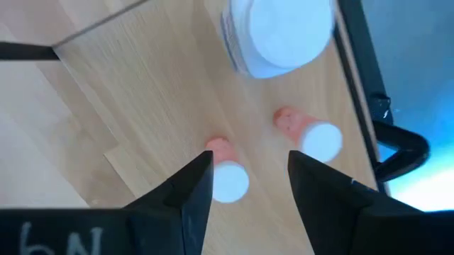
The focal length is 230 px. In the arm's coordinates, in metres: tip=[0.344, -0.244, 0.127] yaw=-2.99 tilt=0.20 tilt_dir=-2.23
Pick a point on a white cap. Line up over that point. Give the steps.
White cap: pixel (230, 180)
Going straight down, the gripper lands at: (224, 125)
Error right in the image: about -0.003 m
Error up in the image: about -0.021 m
Image right, in the arm's axes = (cos(yaw), sin(yaw)) = (cos(-2.99), sin(-2.99)) = (-0.989, -0.151)
Image up, in the arm's axes = (-sin(yaw), cos(yaw)) = (0.151, -0.989)
Move = error right * image right + error up * image up = -0.003 * (-0.989, -0.151) + (-0.021) * (0.151, -0.989) = (0.000, 0.021) m
Target = tip + move = (0.344, -0.244) + (0.000, 0.021) = (0.344, -0.223) m
Length of the move = sqrt(0.000^2 + 0.021^2) = 0.021 m
Already lined up (within 0.02 m)? 0.021 >= 0.02, so no
